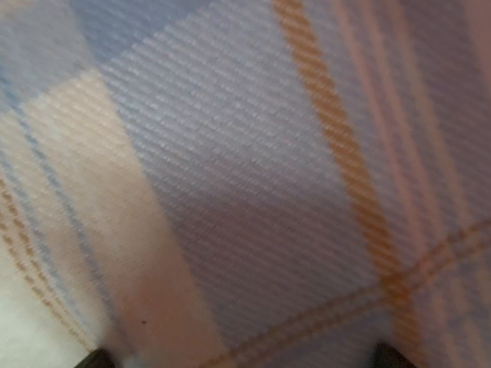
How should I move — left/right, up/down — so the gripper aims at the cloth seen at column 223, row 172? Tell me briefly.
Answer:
It needs 0.6 cm to the left and 5.4 cm up.
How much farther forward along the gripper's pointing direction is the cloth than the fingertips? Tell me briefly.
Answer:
Looks like 3.0 cm.
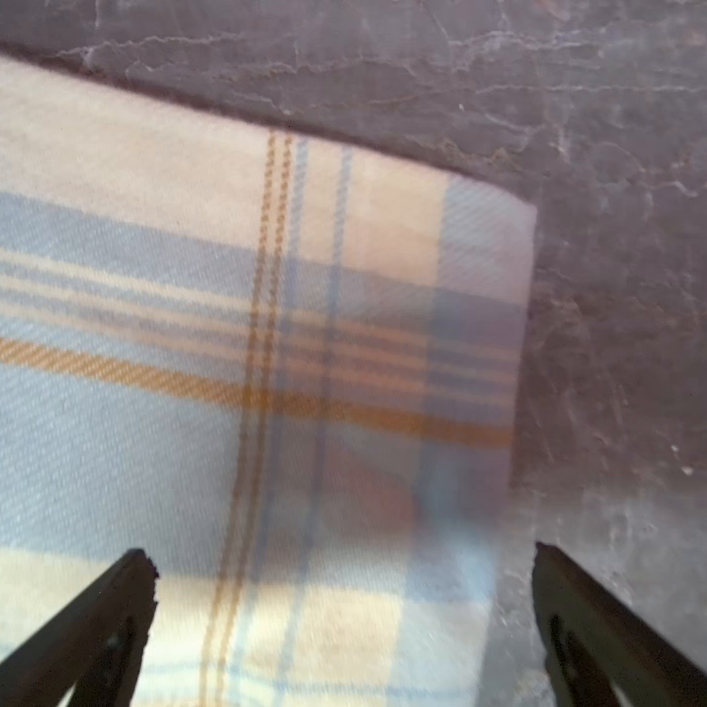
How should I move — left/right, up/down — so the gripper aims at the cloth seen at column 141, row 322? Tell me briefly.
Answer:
It needs 6.0 cm to the left and 4.1 cm up.
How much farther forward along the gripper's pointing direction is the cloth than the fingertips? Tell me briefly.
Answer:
Looks like 4.7 cm.
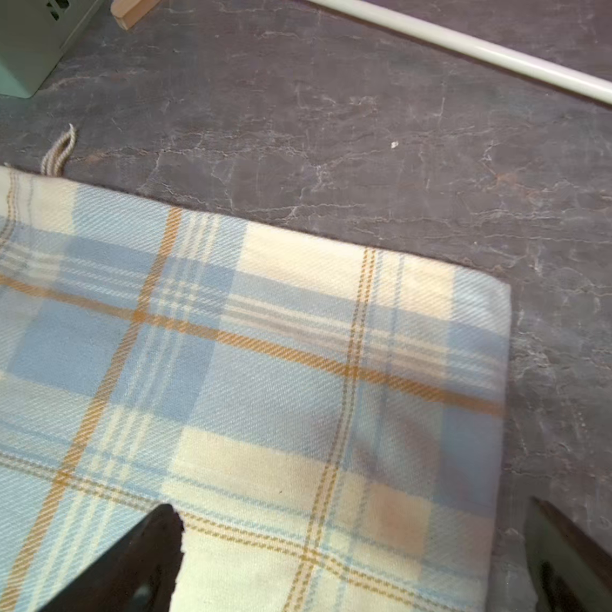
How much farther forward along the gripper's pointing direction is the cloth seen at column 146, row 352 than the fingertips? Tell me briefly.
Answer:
Looks like 14.6 cm.
